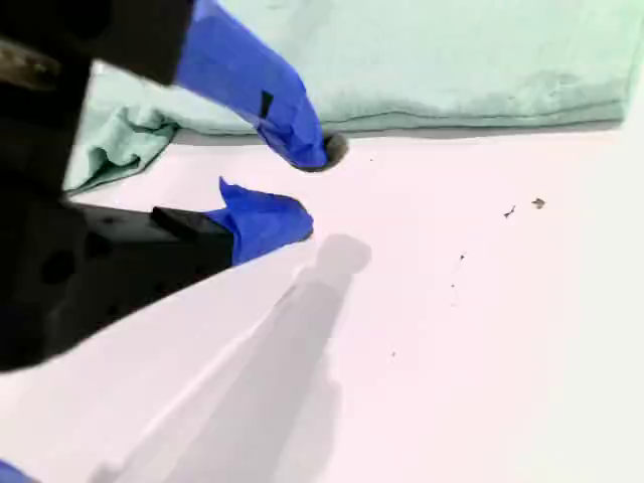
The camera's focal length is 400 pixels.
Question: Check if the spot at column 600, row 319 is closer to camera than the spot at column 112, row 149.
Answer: yes

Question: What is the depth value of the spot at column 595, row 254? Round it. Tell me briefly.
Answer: Around 0.10m.

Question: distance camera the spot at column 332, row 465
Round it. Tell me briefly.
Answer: Approximately 0.09m.

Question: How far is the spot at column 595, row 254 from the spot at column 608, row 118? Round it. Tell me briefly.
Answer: Roughly 0.05m.

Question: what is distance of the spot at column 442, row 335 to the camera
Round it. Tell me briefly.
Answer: Close to 0.10m.

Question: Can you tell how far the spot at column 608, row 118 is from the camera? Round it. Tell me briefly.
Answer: Depth: 0.12m.

